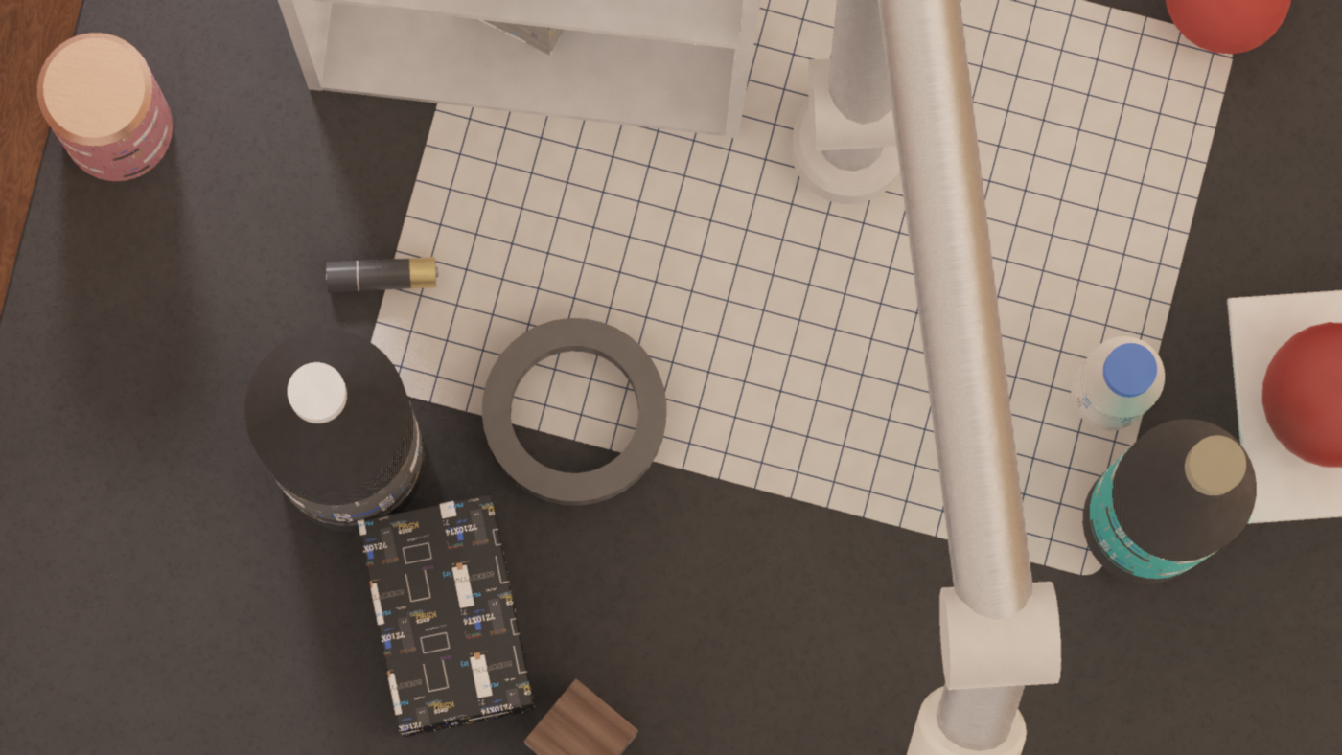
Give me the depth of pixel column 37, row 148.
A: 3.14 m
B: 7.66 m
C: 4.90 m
A

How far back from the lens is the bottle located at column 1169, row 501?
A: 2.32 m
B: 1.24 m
A

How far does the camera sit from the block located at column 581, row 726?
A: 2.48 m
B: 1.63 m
A

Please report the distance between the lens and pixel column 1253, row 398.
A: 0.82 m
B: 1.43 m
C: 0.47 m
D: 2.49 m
D

